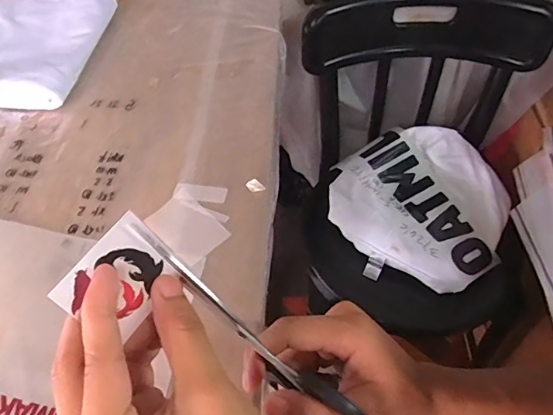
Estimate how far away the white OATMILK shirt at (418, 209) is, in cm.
79.0
